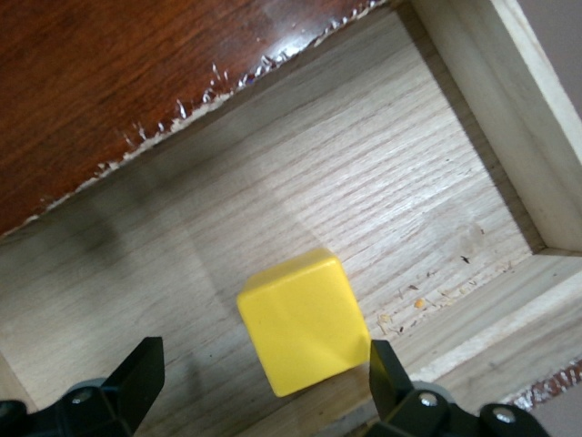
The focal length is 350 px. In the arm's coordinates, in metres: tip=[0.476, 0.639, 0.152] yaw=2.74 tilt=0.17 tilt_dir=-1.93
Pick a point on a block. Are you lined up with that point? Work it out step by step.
Block: at (297, 305)
Where the gripper would land: (270, 348)
Gap right in the image ≈ 0.013 m
Gap up in the image ≈ 0.022 m
Image right, in the arm's axes = (cos(yaw), sin(yaw)) = (cos(2.74), sin(2.74)) = (-0.920, 0.391)
Image up, in the arm's axes = (-sin(yaw), cos(yaw)) = (-0.391, -0.920)
Move = gap right * image right + gap up * image up = 0.013 * (-0.920, 0.391) + 0.022 * (-0.391, -0.920) = (-0.021, -0.015) m
Target = tip + move = (0.476, 0.639) + (-0.021, -0.015) = (0.455, 0.624) m
Length of the move = sqrt((-0.021)^2 + (-0.015)^2) = 0.026 m
Lined up (within 0.02 m)? 0.026 >= 0.02, so no
